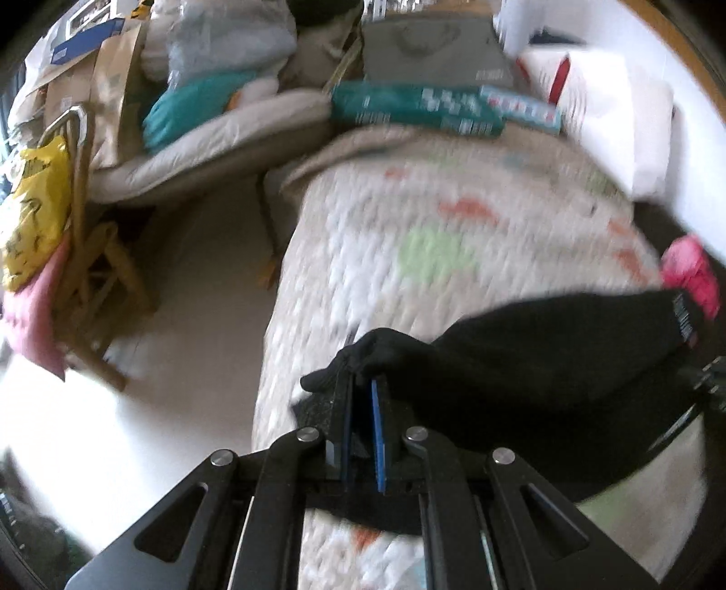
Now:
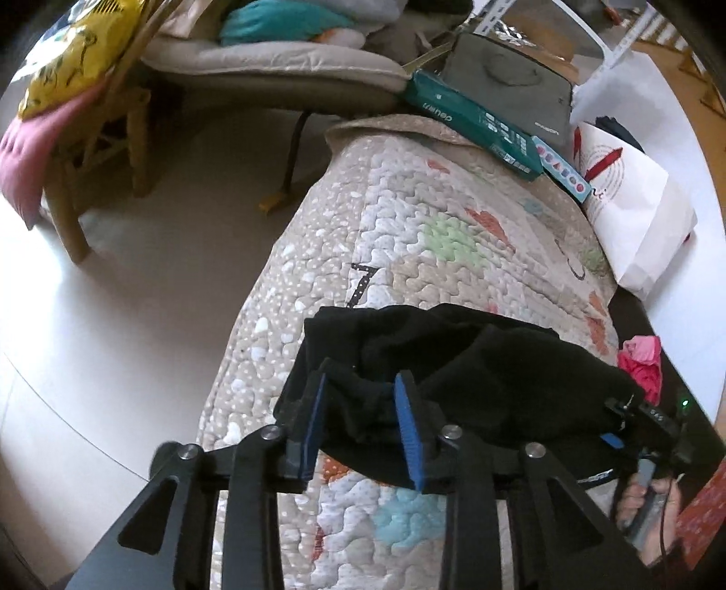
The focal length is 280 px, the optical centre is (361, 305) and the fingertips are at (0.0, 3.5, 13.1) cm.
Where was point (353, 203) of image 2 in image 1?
[319, 261]
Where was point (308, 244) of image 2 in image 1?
[290, 325]
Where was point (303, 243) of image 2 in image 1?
[286, 325]
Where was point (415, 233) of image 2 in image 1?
[389, 265]
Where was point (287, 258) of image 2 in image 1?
[277, 347]
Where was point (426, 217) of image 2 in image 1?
[397, 239]
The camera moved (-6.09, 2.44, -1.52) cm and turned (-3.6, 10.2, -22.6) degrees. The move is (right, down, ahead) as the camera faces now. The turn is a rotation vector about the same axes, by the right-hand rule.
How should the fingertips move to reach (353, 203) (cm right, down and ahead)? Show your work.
Same point in image 1: (319, 261)
Lens distortion: small
With the camera's turn undone = (319, 261) rotated by (3.6, -10.2, 22.6) degrees = (292, 218)
Shift in x = 292 - 353 = -61 px
Pixels from centre = 292 - 361 = -69 px
Depth = (focal length × move right - pixels from centre × move ahead) / shift = (280 × (-6.09) - (-69) × (-1.52)) / (-61) = (-1705.2 - 104.88) / (-61) = -1810.08 / (-61) = 29.7 cm
Right of the camera ≈ -0.9 cm
Down from the camera ≈ -11.5 cm
Offset = (right, down, depth) - fingertips = (-0.9, -11.5, 29.7) - (0.0, 3.5, 13.1) = (-0.9, -15.0, 16.6) cm
Between the fingers? no
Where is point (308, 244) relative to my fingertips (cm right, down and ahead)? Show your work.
Same point in image 1: (290, 325)
Lens distortion: small
With the camera's turn undone = (290, 325) rotated by (3.6, -10.2, 22.6) degrees = (236, 268)
Shift in x = 236 - 308 = -72 px
Pixels from centre = 236 - 361 = -125 px
Depth = (focal length × move right - pixels from centre × move ahead) / shift = (280 × (-6.09) - (-125) × (-1.52)) / (-72) = (-1705.2 - 190) / (-72) = -1895.2 / (-72) = 26.3 cm
Right of the camera ≈ -5.2 cm
Down from the camera ≈ -5.9 cm
Offset = (right, down, depth) - fingertips = (-5.2, -5.9, 26.3) - (0.0, 3.5, 13.1) = (-5.2, -9.4, 13.2) cm
Between the fingers? no
